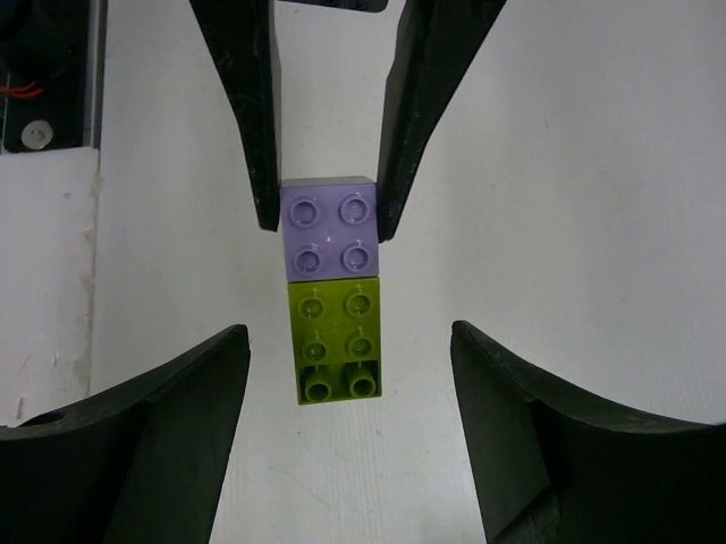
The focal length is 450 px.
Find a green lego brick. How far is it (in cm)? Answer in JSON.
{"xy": [336, 312], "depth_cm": 15.4}
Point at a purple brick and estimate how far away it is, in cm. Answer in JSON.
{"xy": [329, 220], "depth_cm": 14.7}
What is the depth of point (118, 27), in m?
0.456
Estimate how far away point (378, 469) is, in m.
0.356
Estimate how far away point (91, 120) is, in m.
0.428
